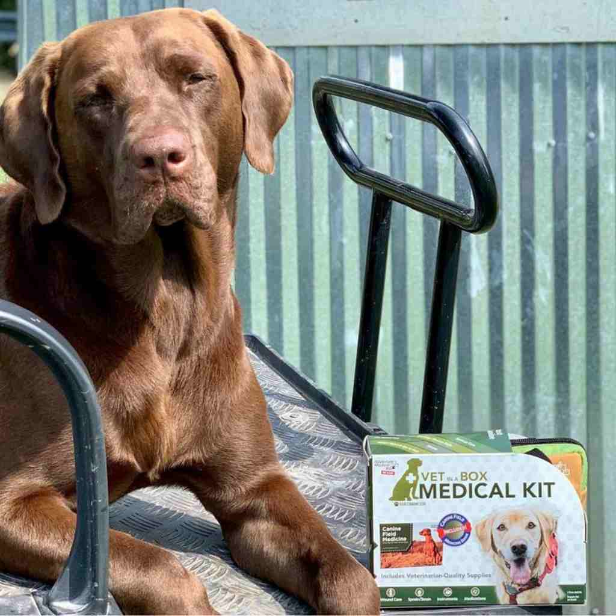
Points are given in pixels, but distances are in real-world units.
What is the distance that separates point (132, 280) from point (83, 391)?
85 centimetres

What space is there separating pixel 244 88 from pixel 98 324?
0.68 meters

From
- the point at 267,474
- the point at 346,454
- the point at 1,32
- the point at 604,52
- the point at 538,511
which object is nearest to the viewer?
the point at 538,511

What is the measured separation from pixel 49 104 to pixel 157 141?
456 mm

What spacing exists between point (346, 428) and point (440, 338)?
680 millimetres

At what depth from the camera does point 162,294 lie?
254 centimetres

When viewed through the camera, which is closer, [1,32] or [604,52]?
[604,52]

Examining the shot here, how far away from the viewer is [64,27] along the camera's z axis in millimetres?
5777

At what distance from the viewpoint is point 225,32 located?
2.75 meters

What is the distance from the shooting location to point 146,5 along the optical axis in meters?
5.75

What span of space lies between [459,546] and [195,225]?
87cm

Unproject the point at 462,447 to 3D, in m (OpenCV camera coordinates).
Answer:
(0.30, 0.27, 2.26)

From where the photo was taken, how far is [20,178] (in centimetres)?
255

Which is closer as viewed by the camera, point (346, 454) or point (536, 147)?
point (346, 454)

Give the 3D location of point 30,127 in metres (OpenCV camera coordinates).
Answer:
(-0.62, -0.40, 2.57)

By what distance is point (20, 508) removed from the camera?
91.3 inches

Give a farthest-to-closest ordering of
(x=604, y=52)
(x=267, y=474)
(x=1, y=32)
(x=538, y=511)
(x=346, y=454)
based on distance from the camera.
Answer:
(x=1, y=32) > (x=604, y=52) > (x=346, y=454) > (x=267, y=474) > (x=538, y=511)

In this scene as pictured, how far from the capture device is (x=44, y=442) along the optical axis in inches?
93.7

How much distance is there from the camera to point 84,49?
8.31ft

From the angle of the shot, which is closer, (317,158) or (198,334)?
(198,334)

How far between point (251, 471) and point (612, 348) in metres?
3.91

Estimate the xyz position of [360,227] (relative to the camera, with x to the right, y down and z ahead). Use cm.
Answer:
(27, -41, 594)

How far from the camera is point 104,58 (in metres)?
2.49
